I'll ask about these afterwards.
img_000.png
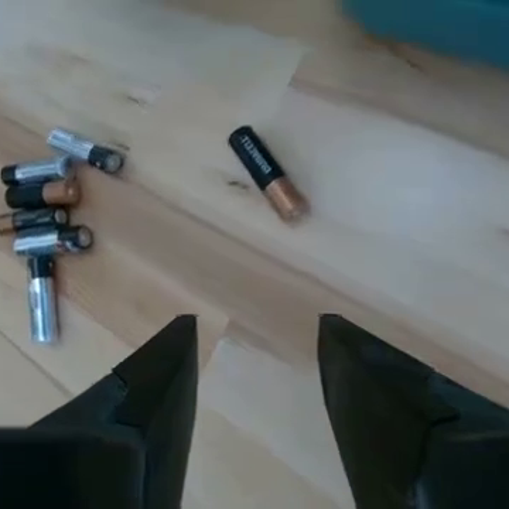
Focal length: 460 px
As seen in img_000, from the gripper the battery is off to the left.
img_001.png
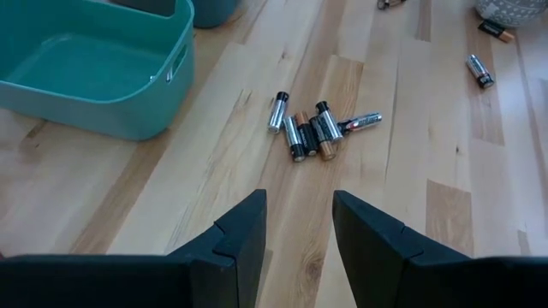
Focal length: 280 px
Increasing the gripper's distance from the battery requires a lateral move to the left.
